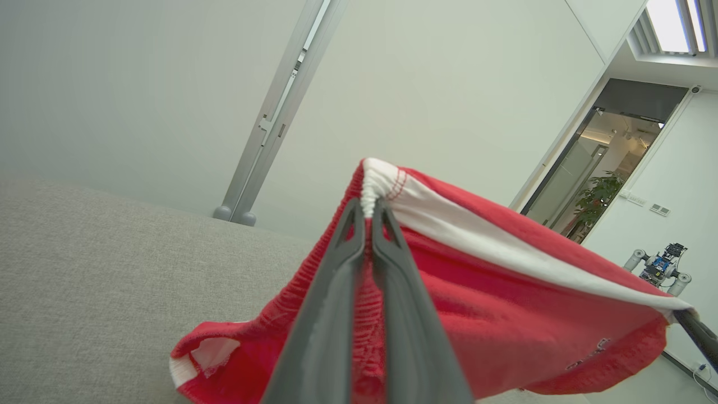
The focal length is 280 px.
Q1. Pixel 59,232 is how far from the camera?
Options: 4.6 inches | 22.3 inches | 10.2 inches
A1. 10.2 inches

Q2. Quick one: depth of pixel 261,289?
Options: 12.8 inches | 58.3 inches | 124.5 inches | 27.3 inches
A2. 12.8 inches

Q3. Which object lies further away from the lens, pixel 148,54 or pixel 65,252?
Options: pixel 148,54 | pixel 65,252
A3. pixel 148,54

